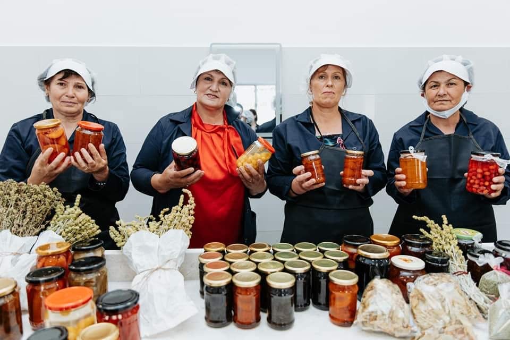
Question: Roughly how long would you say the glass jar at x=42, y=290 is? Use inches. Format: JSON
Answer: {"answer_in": 5.4}

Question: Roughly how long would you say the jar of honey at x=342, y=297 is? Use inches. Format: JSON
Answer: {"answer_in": 5.0}

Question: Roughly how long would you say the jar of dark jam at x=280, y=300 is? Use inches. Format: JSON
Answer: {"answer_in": 5.0}

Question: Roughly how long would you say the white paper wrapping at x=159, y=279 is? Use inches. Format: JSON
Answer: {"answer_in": 8.9}

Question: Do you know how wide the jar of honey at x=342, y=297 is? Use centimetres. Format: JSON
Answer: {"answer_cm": 6.3}

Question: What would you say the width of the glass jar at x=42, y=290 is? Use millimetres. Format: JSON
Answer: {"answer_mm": 80}

